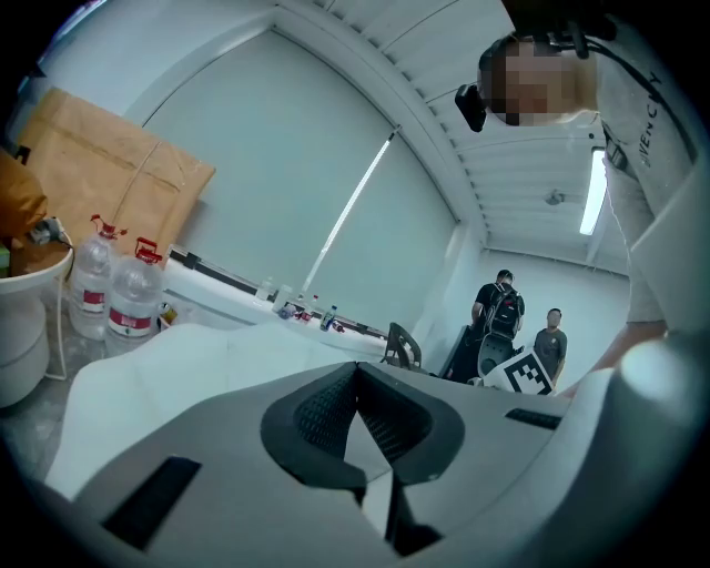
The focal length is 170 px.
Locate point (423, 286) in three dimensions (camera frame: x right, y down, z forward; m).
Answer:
(1.038, 0.083, 2.461)

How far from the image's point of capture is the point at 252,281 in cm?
119.7

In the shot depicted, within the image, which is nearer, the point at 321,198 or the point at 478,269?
the point at 321,198

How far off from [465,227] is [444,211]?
0.560m

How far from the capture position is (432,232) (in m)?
2.342

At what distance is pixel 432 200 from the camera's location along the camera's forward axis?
2220 mm

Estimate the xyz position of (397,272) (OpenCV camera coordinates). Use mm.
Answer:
(534, -114, 2074)

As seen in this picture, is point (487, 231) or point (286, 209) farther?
point (487, 231)

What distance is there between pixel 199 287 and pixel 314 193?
1.122 m

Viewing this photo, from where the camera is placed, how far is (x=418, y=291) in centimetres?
241.6

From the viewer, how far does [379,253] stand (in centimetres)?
185.0

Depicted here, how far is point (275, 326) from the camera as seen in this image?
535 mm

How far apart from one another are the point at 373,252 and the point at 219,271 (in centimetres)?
144.8

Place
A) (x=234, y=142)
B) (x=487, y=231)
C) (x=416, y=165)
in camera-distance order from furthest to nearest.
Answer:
(x=487, y=231) → (x=416, y=165) → (x=234, y=142)

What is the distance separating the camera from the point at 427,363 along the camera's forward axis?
2.723 meters

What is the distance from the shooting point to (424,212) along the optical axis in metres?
2.163

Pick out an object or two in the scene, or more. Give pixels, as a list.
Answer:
- ceiling strip light [596,192]

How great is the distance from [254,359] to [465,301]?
3643 mm
